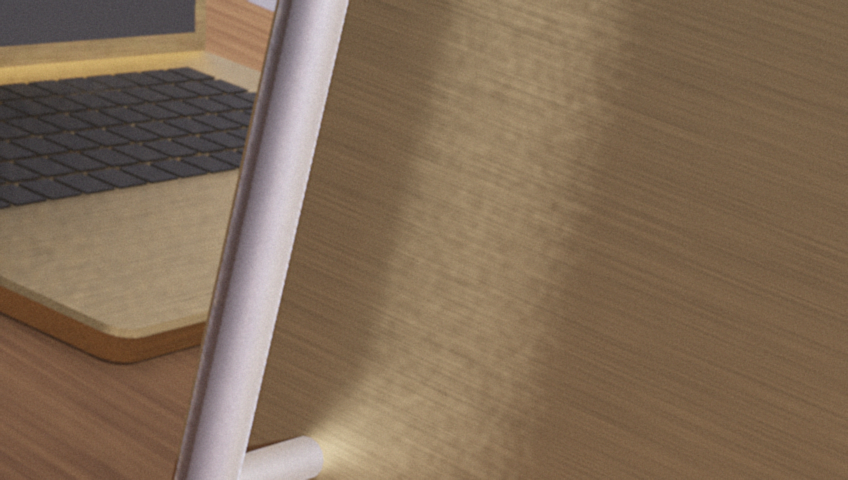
Q: Give me the depth of the surface at [422, 121].
A) 24 cm
B) 39 cm
A: B
Q: Please tell me the depth of the surface at [479, 388] as seen from the camera.
A) 12 cm
B) 22 cm
C) 39 cm
A: C
Q: Which is closest to the camera between the surface at [265, 282] and the surface at [47, 128]?
A) the surface at [47, 128]
B) the surface at [265, 282]
A: B
Q: Work out how far the surface at [802, 43] is from the camera's viewpoint.
A) 71 cm
B) 35 cm
C) 18 cm
A: B
Q: Estimate the distance from the camera to the surface at [296, 157].
A) 80 cm
B) 37 cm
A: B
Q: What's the distance to the surface at [760, 275] from the camera position?
A) 10 cm
B) 19 cm
C) 5 cm
D) 36 cm
A: D
